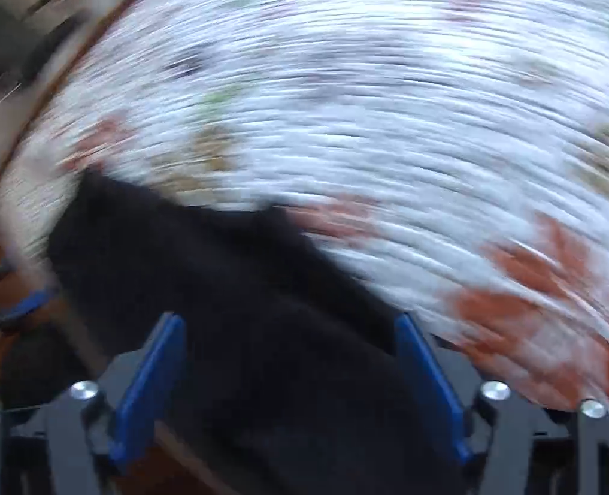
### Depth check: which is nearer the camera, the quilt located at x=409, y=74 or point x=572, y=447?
point x=572, y=447

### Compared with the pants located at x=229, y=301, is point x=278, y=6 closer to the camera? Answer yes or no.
no

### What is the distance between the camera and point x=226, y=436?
roughly 27.3 centimetres

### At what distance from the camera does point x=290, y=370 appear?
roughly 27.8 centimetres

